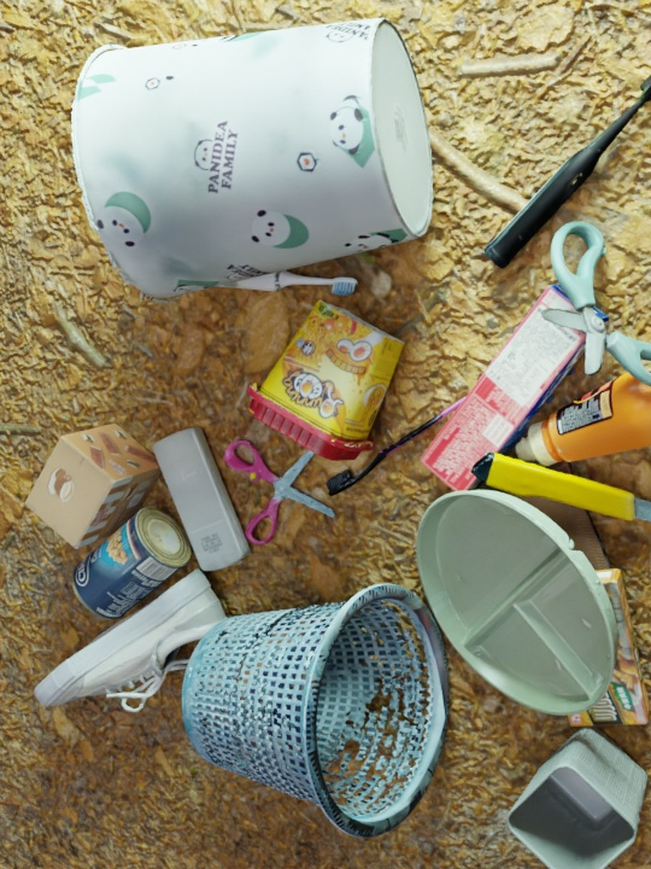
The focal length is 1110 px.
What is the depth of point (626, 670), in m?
1.005
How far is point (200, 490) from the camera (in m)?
1.151
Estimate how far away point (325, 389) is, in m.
0.984
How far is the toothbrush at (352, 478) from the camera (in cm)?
107.6
